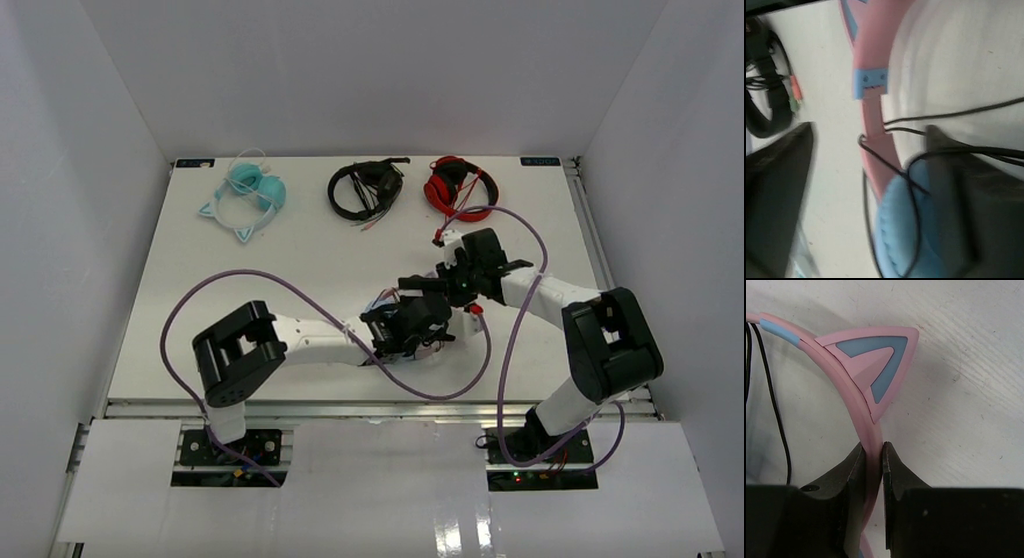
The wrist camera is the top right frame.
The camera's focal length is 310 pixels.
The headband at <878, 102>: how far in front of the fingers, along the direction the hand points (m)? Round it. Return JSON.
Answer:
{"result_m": 0.06}
